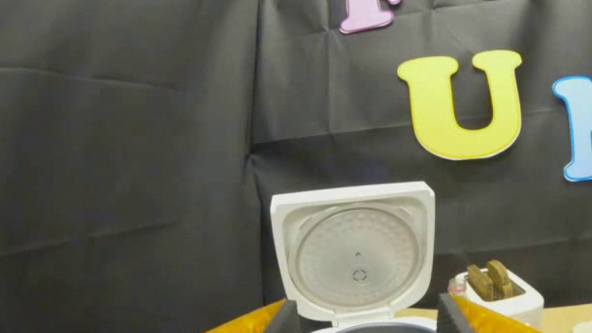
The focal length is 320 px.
Q1. Can you tell how far the point at [322, 166] is from the camera?
1) 164cm 2) 60cm 3) 272cm 4) 99cm
A1. 4

Q2. Can you tell how far the point at [140, 178] is from the camera?
1) 129cm 2) 48cm 3) 79cm
A2. 3

Q3. Can you tell how far the point at [365, 240] is from the camera?
1) 74cm 2) 48cm
A3. 2

Q4. Can you tell how far the point at [189, 193] is from the camera?
1) 201cm 2) 92cm
A4. 2

Q5. Can you tell how far the point at [425, 243] is from the camera?
1) 79cm 2) 47cm
A5. 2

Q6. Can you tell how far the point at [246, 28] is from the camera?
1) 33cm 2) 116cm 3) 217cm 4) 62cm
A6. 2

Q7. Give the 3D distance separating the point at [365, 240] and the point at [375, 69].
1) 121cm 2) 224cm 3) 66cm
A7. 3

Q8. Please verify whether the lens is less than 50cm from the point at [375, 69].
1) Yes 2) No
A8. 2

